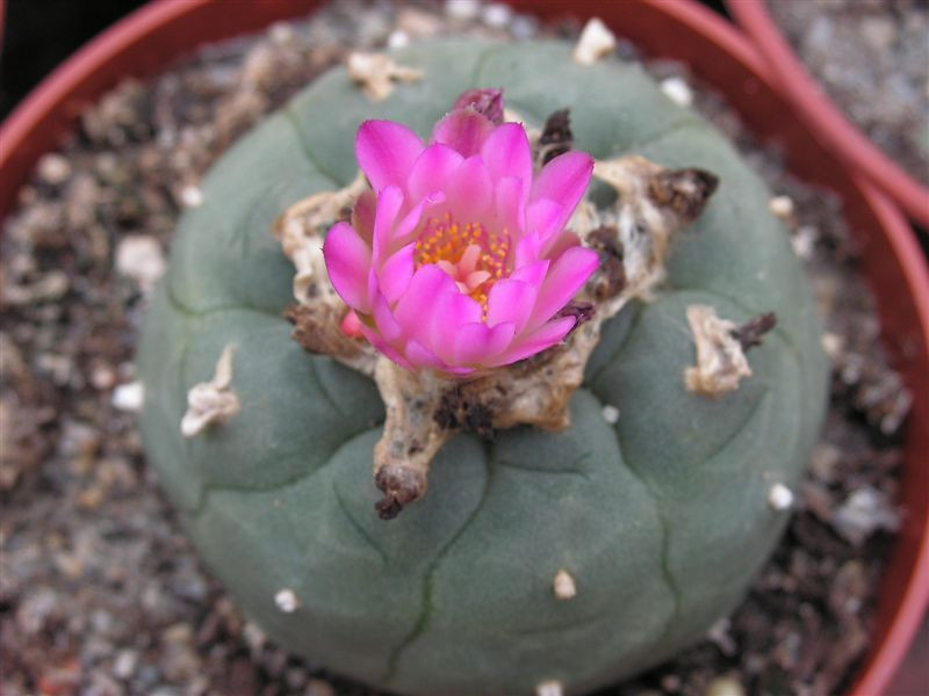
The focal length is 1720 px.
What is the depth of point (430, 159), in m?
0.142
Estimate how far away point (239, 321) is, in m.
0.180
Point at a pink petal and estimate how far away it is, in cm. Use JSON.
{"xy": [348, 265], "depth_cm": 14.2}
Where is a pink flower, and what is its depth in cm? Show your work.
Position in the image: (460, 241)
Edge pixels: (444, 371), (483, 91)
Apparent size = √((483 - 444)² + (371 - 91)²) = 283 px
True size ≈ 2.4 cm
Depth = focal length · true size / apparent size = 1720 · 2.4 / 283 = 14.6 cm
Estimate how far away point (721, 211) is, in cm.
18.4
